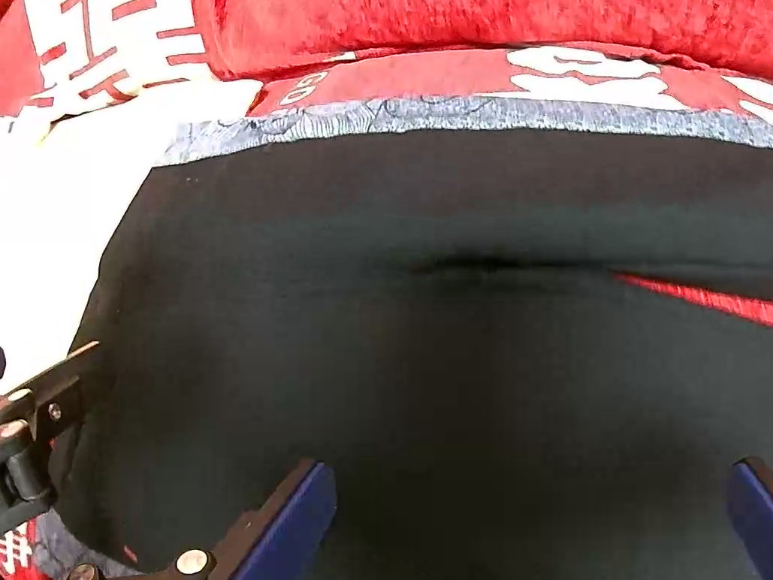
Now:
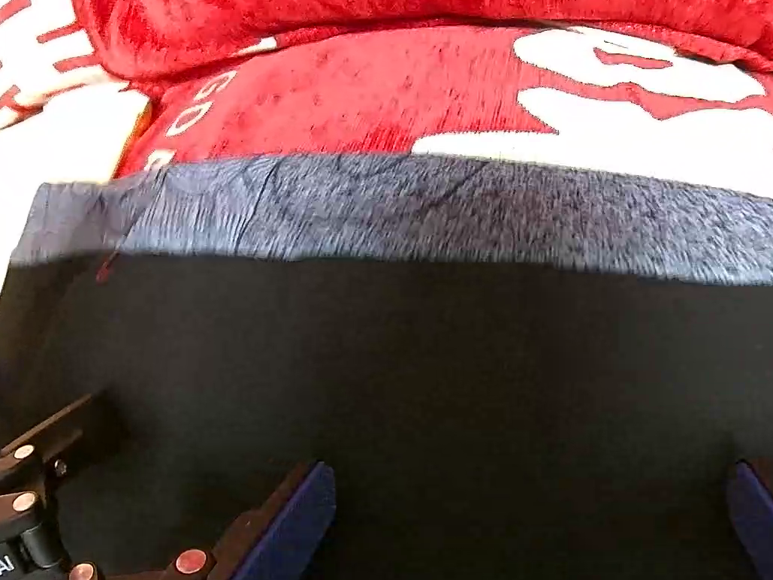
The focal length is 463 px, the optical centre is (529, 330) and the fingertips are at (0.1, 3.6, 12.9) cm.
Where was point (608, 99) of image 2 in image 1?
[561, 77]
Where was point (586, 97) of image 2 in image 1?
[549, 78]
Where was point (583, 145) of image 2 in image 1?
[548, 94]
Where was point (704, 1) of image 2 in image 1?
[613, 21]
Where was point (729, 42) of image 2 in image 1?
[635, 45]
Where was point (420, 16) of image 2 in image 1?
[449, 42]
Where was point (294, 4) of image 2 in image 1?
[370, 28]
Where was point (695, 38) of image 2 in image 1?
[613, 45]
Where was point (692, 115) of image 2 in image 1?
[611, 82]
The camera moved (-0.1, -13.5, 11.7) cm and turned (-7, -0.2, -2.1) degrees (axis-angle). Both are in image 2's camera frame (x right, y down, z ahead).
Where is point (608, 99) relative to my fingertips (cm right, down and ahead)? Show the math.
In image 1: (561, 77)
Lens distortion: too large to triangulate
Depth by eye ≈ 18.2 cm
Right of the camera ≈ 3.4 cm
Down from the camera ≈ -10.1 cm
From the fingertips = (right, down, depth) - fingertips = (3.4, -10.1, 18.2) - (0.1, 3.6, 12.9) = (3.3, -13.7, 5.3) cm
Between the fingers? no
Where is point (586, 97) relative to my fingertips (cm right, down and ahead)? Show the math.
In image 1: (549, 78)
Lens distortion: too large to triangulate
Depth by eye ≈ 18.2 cm
Right of the camera ≈ 2.5 cm
Down from the camera ≈ -10.1 cm
From the fingertips = (right, down, depth) - fingertips = (2.5, -10.1, 18.2) - (0.1, 3.6, 12.9) = (2.4, -13.7, 5.3) cm
Between the fingers? no
